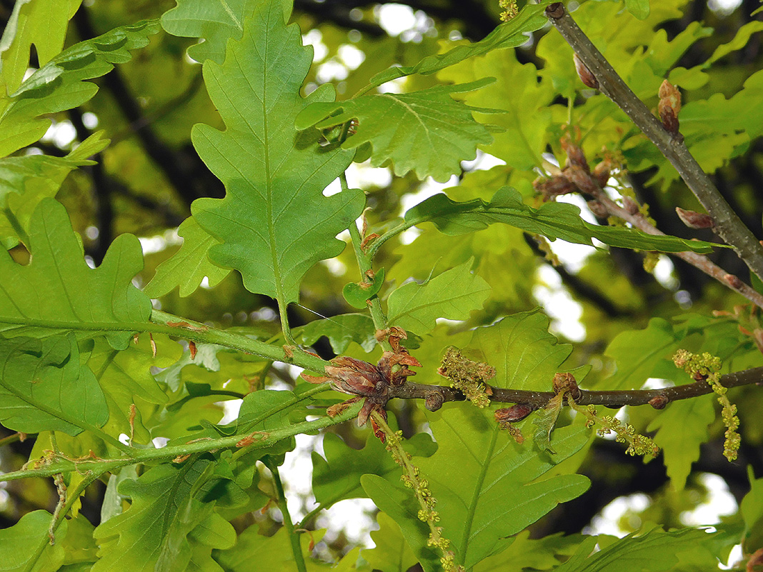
Question: The reddish brown bud scale near 669,107 — how wide is it in reality?
Answer: 0.6 centimetres

Question: Find the distance between the yellow-green catkin near 713,378 and the camera.
(A) 12.5 centimetres
(B) 25.7 centimetres
Answer: (B)

Question: If I'm looking through this camera, how far away is the reddish brown bud scale near 669,107?
(A) 38.4 centimetres
(B) 56.2 centimetres
(C) 26.2 centimetres
Answer: (C)

